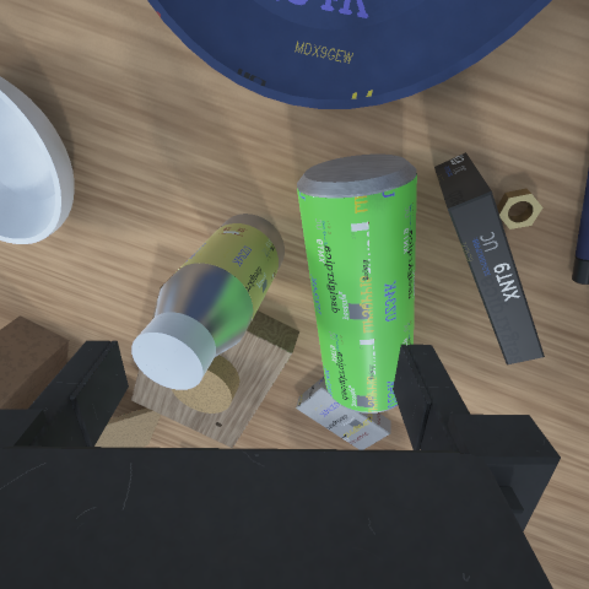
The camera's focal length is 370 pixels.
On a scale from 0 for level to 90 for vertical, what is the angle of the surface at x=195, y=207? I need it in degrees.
0°

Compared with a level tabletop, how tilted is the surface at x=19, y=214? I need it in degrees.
46°

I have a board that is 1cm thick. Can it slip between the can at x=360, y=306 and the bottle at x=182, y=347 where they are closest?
yep

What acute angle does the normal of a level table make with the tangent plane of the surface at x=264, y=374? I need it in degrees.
90°

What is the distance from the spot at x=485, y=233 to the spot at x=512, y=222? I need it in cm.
6cm

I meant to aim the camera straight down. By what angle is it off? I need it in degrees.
36°

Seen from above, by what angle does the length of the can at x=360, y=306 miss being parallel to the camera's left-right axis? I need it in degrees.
81°

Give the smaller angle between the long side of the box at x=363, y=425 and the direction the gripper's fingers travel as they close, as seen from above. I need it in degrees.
33°

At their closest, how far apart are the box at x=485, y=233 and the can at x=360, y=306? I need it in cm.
1cm

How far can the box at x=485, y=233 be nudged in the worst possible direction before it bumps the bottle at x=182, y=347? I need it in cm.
9cm

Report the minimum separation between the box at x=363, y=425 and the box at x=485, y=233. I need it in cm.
12cm

